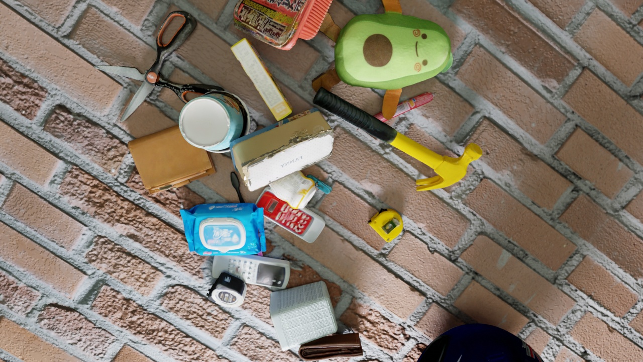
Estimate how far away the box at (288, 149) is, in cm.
78.1
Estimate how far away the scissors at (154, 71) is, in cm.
80.5
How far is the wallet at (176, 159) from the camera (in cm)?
83.7
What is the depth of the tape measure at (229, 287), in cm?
88.8
